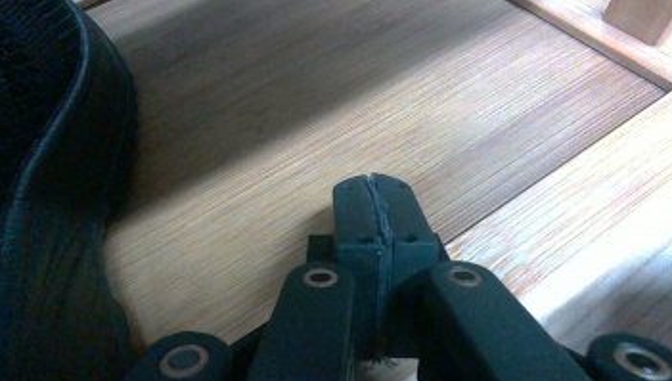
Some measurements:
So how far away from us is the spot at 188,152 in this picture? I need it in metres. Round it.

approx. 0.14 metres

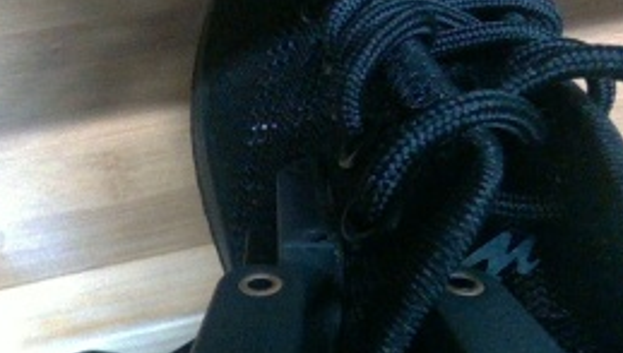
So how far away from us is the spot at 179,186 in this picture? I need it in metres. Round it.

approx. 0.18 metres

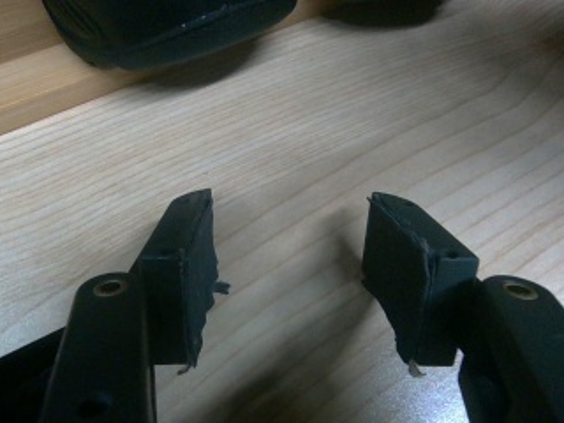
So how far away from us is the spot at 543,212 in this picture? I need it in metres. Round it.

approx. 0.12 metres

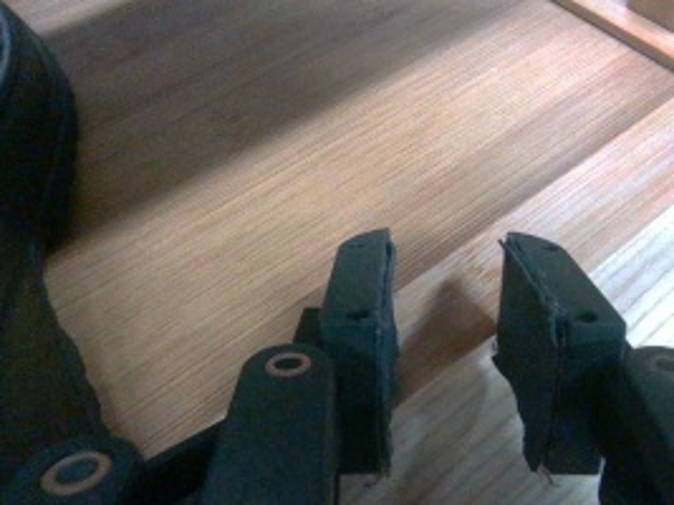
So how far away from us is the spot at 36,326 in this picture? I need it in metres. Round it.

approx. 0.10 metres

